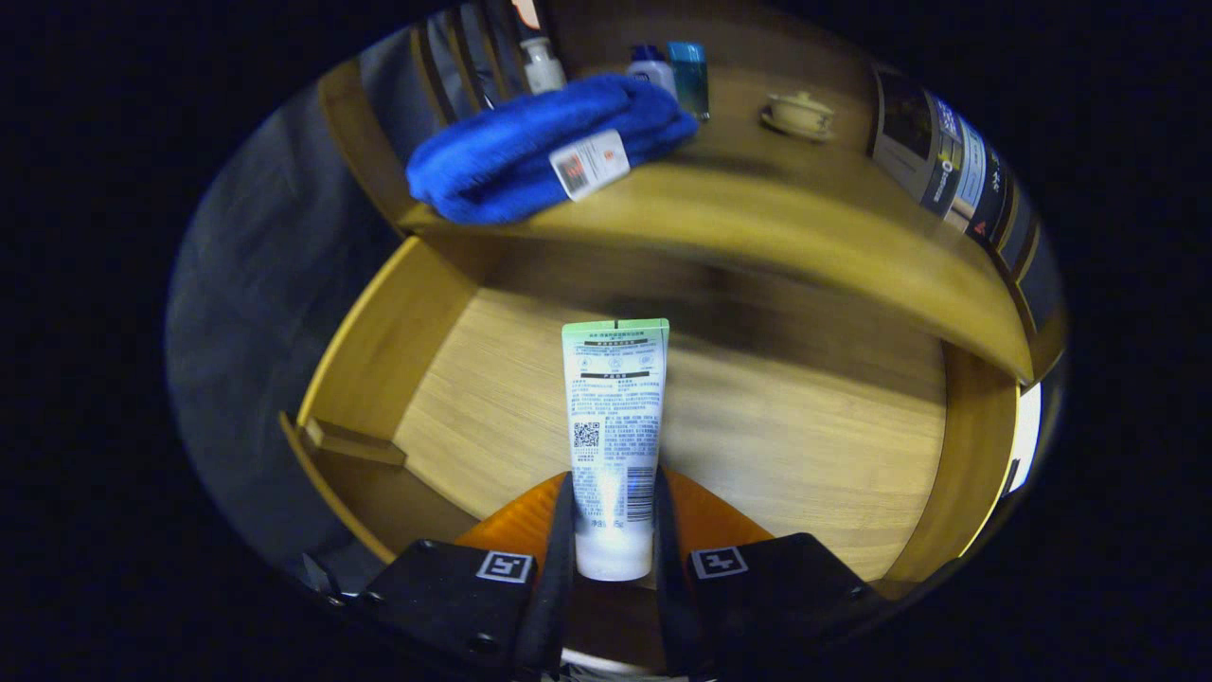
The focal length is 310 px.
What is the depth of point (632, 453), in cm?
11.9
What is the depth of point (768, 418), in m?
0.225
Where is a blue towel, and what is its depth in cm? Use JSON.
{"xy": [481, 176], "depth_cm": 12.5}
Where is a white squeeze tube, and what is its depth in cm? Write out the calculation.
Position in the image: (616, 349)
Opposite edges: (571, 449), (656, 449)
Span in pixels = 656 - 571 = 85 px
True span ~ 3.5 cm
Distance = focal length * true span / span in pixels = 310 * 3.5 / 85 = 12.8 cm
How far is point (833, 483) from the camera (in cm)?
18.6
